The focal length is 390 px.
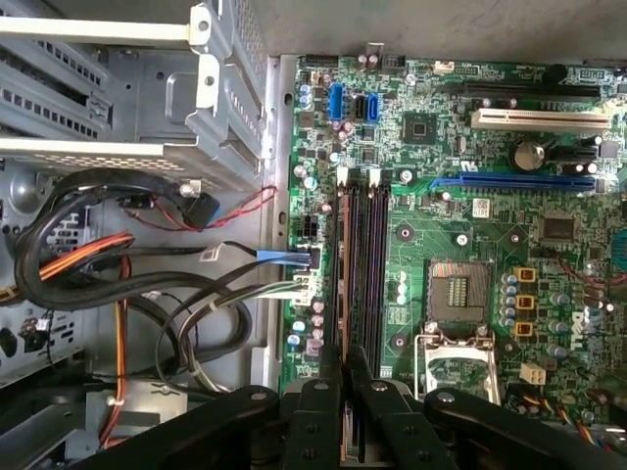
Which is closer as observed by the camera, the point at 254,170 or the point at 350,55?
the point at 254,170

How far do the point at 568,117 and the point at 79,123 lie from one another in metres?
0.312

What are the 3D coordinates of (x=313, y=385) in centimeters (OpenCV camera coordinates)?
(0.0, 4.3, 11.5)

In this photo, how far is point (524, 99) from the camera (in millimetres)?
259

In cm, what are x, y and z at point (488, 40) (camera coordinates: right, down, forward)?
(10.9, -12.4, 24.0)

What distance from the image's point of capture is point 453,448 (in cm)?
10.2

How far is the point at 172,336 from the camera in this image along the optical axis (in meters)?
0.243

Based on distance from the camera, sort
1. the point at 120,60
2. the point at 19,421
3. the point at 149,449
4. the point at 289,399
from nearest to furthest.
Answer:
the point at 149,449, the point at 289,399, the point at 19,421, the point at 120,60

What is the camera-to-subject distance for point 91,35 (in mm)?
129

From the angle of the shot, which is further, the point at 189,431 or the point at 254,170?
the point at 254,170

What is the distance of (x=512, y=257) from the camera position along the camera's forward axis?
264 millimetres

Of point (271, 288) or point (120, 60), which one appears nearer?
point (271, 288)

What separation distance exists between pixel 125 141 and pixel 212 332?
0.498 feet

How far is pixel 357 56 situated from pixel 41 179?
213 mm

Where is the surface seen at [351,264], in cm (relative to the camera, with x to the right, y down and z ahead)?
(2.5, 1.7, 25.8)

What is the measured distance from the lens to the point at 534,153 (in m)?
0.256

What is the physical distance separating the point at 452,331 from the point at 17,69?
0.971ft

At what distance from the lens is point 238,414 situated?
0.096 m

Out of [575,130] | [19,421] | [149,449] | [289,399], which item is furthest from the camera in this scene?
[575,130]

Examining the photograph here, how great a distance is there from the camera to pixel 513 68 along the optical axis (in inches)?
10.31

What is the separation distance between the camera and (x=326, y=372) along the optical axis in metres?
0.132

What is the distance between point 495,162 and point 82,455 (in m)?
0.354
